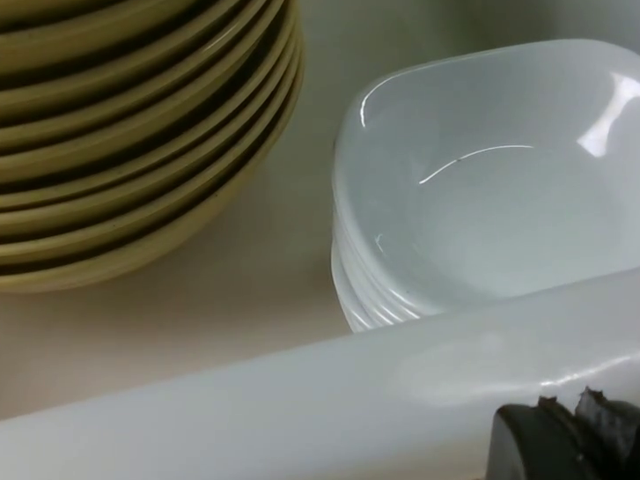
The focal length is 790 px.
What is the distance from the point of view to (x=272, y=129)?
29.7cm

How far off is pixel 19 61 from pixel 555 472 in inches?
6.85

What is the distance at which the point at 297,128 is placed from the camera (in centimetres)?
41.9

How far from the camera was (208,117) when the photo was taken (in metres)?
0.264

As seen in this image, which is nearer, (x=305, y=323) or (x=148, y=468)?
(x=148, y=468)

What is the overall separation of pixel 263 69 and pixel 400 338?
0.434 feet

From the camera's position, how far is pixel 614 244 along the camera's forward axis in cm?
27.9

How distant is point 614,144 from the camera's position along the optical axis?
11.57 inches

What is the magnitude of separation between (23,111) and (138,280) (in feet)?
0.504

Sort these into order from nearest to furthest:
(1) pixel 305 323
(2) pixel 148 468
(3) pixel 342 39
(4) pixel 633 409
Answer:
(4) pixel 633 409
(2) pixel 148 468
(1) pixel 305 323
(3) pixel 342 39

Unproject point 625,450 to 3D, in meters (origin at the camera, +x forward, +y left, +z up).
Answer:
(0.102, -0.038, -0.026)

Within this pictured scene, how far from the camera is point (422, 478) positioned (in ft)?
0.552

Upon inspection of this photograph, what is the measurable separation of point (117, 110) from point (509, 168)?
145 millimetres

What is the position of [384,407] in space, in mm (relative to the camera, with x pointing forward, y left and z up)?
(166, -13, -35)

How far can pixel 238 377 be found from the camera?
17.2 centimetres

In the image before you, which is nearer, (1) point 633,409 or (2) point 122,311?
(1) point 633,409

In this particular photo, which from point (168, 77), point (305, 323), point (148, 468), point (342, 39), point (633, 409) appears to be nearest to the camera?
point (633, 409)

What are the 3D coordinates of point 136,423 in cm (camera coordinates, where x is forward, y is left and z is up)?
(16.7, 3.9, -3.9)

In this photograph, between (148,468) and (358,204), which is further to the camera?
(358,204)

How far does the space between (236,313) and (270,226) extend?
5.0 cm

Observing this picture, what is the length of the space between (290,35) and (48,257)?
0.389 ft

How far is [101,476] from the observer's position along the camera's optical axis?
0.525 feet

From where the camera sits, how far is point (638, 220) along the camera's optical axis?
0.916ft
